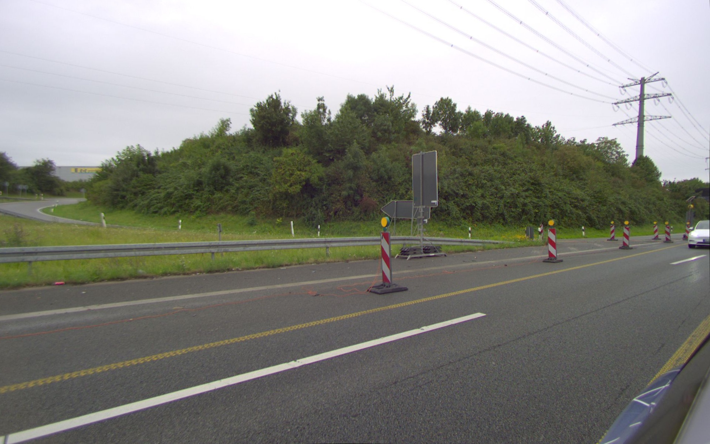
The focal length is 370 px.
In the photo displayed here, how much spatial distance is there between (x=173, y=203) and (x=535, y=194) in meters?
38.3

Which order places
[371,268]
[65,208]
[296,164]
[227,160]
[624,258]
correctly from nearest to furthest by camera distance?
[371,268], [624,258], [296,164], [227,160], [65,208]

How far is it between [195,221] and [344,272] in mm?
28395

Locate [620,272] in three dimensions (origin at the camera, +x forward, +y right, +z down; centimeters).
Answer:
(1047, 771, 150)

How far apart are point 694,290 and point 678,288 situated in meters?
0.29

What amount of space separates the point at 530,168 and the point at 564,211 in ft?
21.7

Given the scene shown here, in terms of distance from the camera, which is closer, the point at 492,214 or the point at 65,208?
the point at 492,214

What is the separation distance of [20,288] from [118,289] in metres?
1.98

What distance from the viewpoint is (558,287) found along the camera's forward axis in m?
8.01

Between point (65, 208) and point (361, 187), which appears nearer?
point (361, 187)

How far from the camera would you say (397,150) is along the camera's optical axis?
38.0 metres

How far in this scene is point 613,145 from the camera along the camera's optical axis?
6895 centimetres

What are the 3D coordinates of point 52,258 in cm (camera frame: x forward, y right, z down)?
(831, -675, 90)

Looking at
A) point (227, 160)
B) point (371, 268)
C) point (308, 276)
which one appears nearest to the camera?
point (308, 276)

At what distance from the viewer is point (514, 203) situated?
1449 inches

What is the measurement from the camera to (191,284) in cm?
793

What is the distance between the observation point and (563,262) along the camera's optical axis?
12.5 meters

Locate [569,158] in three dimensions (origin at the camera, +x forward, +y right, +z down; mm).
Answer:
(53210, 31766, -8279)

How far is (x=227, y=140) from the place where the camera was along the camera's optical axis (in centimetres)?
4614

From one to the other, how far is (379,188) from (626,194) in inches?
1599

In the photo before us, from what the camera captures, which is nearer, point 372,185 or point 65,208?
point 372,185

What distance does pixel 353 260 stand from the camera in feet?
41.2

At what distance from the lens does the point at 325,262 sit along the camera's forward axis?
1195cm
